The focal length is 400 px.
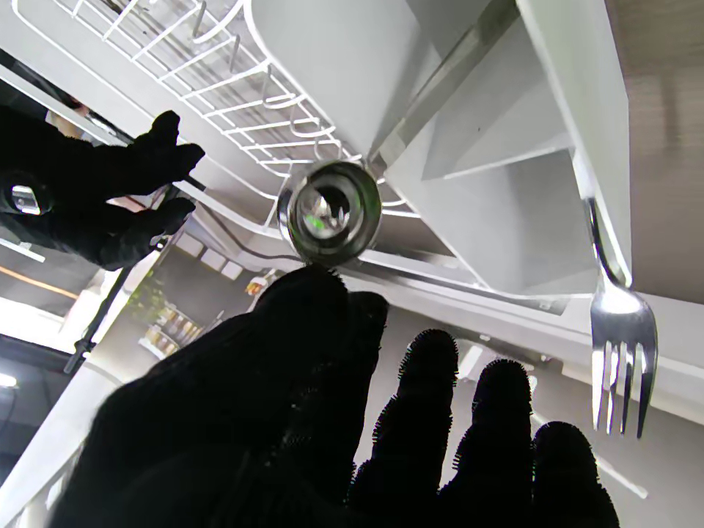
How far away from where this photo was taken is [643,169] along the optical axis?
0.23 m

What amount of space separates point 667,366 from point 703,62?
0.824 ft

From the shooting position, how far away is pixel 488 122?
4.89 inches

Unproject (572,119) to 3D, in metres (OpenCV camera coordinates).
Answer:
(0.047, -0.031, 0.084)

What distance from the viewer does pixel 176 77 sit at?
0.46 metres

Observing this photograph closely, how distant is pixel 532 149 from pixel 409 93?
0.04 metres

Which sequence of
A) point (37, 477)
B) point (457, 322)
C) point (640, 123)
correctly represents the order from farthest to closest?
1. point (37, 477)
2. point (457, 322)
3. point (640, 123)

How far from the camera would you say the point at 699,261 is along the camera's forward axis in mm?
275

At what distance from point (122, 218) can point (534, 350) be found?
1.188 feet

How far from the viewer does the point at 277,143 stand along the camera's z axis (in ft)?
1.62

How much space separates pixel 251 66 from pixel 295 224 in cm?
30.5

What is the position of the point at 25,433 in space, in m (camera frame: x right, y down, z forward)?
(-2.693, 1.403, 3.365)

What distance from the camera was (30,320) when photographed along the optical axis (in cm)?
285.1

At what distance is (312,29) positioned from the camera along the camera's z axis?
99 millimetres

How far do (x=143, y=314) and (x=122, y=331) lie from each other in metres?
0.06

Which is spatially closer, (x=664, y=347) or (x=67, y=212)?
(x=67, y=212)

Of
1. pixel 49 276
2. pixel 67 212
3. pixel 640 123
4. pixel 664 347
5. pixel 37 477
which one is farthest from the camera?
pixel 49 276

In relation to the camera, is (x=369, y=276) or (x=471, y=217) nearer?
(x=471, y=217)

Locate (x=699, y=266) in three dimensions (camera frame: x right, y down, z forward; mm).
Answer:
(257, 2, 280)

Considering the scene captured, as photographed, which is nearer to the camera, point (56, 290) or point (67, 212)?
point (67, 212)

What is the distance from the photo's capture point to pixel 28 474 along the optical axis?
85.0 cm

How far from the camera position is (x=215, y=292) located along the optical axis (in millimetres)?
909

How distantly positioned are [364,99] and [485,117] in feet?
0.13
